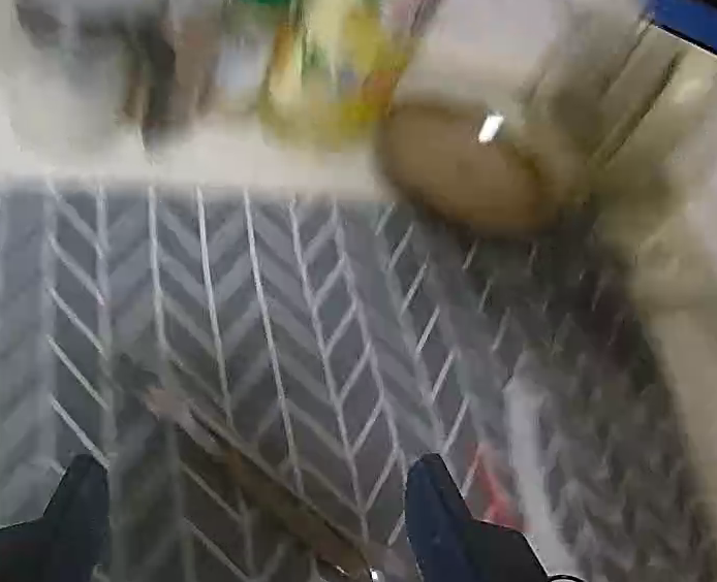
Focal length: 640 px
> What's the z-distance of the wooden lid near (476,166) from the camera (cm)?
47 cm, roughly.
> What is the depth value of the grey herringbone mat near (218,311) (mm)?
Looks like 316 mm.
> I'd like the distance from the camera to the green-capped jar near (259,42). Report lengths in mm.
That's 372 mm.
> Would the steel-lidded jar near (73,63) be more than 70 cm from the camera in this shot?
No
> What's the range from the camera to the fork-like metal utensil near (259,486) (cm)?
The fork-like metal utensil near (259,486) sits about 27 cm away.
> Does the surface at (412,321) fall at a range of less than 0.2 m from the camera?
No
